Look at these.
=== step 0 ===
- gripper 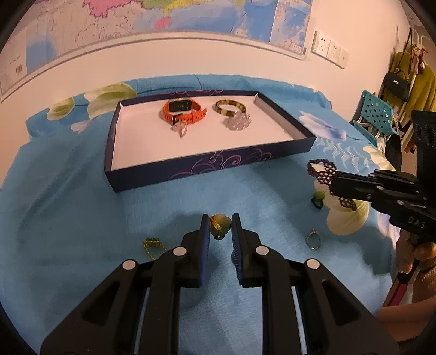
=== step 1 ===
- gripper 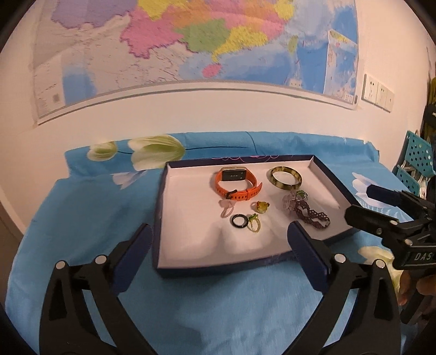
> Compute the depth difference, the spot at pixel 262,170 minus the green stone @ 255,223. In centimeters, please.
9.1 cm
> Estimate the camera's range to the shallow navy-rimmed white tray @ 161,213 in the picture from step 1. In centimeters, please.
19.5 cm
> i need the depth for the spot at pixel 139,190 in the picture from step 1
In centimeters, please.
25.3 cm
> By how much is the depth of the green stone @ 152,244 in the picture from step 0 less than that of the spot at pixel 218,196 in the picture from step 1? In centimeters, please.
12.7 cm
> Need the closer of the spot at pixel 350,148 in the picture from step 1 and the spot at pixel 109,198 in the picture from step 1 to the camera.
the spot at pixel 109,198 in the picture from step 1
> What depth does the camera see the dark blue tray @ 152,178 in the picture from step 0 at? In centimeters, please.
16.4 cm
